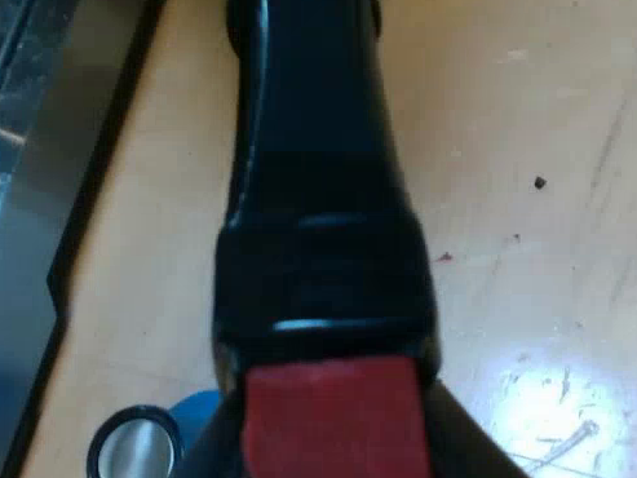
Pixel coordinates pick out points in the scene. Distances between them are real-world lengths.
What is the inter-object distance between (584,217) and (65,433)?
0.592 ft

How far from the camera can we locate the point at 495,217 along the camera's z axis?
0.833ft

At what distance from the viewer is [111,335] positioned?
0.263 m

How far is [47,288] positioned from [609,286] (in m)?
0.174

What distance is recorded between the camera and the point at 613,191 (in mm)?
250

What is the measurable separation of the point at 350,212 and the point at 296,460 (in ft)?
0.119

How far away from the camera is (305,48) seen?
132 millimetres

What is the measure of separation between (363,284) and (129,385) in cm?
17.7

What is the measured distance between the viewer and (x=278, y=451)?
8.5 centimetres

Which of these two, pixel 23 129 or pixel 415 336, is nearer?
pixel 415 336

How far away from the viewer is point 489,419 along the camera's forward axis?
23.2cm

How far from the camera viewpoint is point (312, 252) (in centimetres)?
10.1

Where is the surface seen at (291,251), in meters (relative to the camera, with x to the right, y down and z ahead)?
(-0.004, 0.002, 0.101)

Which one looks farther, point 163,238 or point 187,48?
point 187,48

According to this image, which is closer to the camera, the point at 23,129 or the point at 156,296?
the point at 23,129

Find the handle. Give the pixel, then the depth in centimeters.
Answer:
(133, 459), 17.6 centimeters

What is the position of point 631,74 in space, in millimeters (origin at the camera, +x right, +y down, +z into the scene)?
(103, -54, 263)

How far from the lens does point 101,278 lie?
271 millimetres
